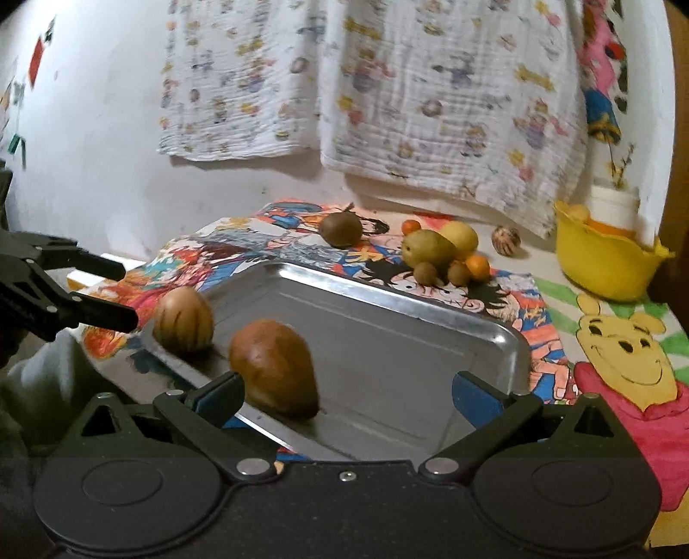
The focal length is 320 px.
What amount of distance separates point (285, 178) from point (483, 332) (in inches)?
21.22

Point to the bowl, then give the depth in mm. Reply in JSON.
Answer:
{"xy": [603, 267], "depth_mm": 329}

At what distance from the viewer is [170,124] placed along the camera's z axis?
2.197 feet

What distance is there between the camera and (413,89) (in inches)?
18.08

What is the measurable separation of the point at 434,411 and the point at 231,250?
33.5 centimetres

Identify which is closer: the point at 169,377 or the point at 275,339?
the point at 275,339

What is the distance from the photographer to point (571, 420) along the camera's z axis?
0.208 feet

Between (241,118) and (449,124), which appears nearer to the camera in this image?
(449,124)

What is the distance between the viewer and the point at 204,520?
0.038 meters

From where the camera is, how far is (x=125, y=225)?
3.128 feet

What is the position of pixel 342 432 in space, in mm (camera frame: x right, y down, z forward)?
(-4, 86, 191)

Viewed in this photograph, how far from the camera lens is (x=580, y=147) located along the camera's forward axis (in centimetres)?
38.8

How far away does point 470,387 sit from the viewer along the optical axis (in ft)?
0.362

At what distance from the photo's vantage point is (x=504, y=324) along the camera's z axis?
27.4cm

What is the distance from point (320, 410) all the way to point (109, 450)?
0.550 feet

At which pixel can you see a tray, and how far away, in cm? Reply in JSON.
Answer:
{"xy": [388, 297], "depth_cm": 32.4}

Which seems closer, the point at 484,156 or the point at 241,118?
the point at 484,156

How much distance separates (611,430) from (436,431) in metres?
0.147

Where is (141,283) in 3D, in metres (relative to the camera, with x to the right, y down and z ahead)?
(-0.269, -0.018, 0.354)
